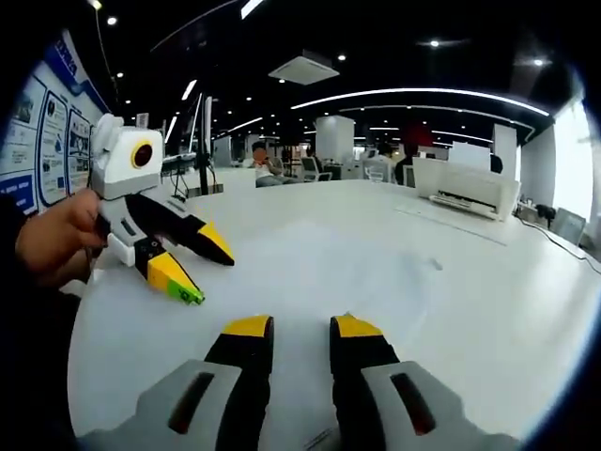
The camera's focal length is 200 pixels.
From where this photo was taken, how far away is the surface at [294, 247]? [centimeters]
23.2 centimeters
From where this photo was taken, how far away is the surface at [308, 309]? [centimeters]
13.4 centimeters
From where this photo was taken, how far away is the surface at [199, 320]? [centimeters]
11.4 centimeters
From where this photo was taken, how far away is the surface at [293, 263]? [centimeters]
19.7 centimeters
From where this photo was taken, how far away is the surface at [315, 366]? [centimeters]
8.8 centimeters
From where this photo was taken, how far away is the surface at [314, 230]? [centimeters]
28.2 centimeters
